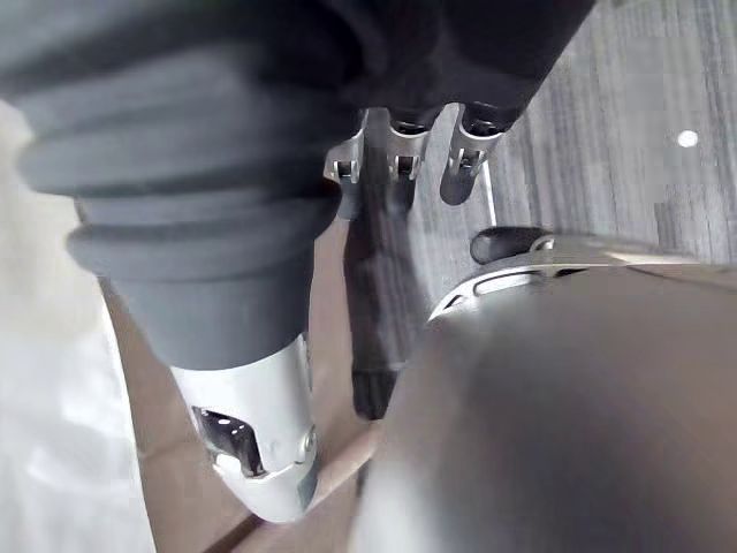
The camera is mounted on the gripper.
Point (681, 327) lies at roughly 11.6 centimeters from the camera.
Point (496, 343) lies at roughly 14.6 centimeters from the camera.
Point (50, 90) lies at roughly 4.4 centimeters from the camera.
Point (114, 232) lies at roughly 5.4 centimeters from the camera.
Point (516, 43) lies at roughly 8.1 centimeters from the camera.
